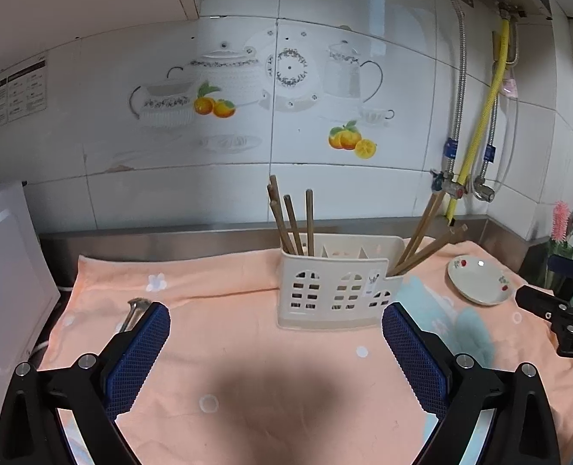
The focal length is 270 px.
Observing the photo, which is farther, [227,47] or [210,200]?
[210,200]

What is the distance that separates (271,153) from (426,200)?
37.4 cm

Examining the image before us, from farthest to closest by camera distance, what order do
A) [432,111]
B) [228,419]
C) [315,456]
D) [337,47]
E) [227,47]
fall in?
[432,111], [337,47], [227,47], [228,419], [315,456]

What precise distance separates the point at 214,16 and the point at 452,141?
1.653ft

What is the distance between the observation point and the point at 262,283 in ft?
1.54

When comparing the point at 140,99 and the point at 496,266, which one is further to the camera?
the point at 496,266

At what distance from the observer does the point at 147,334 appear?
0.08 meters

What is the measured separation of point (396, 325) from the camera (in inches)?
3.81

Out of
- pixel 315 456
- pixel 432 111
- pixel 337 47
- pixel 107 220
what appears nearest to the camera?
pixel 315 456

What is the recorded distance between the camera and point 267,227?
1.523ft

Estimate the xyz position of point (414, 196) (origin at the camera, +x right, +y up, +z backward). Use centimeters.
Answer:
(28.5, 7.9, -53.6)

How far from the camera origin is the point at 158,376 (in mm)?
286

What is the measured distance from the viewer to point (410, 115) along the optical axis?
443mm

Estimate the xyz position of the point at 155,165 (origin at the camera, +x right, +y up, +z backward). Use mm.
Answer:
(-214, 111, -386)

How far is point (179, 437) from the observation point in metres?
0.22

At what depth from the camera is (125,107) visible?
32.7 centimetres

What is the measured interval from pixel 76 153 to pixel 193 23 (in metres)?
0.29

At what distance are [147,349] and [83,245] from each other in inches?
17.45

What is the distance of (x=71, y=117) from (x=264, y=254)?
42.9 cm

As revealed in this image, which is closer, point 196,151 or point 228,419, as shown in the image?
point 228,419

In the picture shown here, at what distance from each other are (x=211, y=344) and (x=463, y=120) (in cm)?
67.7

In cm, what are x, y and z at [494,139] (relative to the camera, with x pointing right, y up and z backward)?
(54.8, 24.0, -50.4)

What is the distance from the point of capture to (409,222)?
21.25 inches
